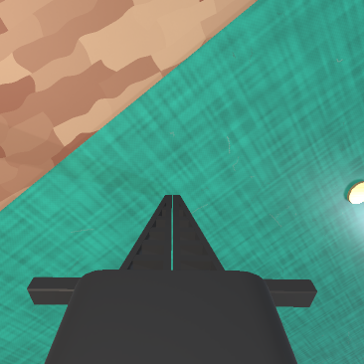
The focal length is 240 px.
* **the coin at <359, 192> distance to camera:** 18.4 cm
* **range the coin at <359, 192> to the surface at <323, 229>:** 3.8 cm
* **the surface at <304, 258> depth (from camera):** 20.5 cm
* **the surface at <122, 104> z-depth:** 12.4 cm
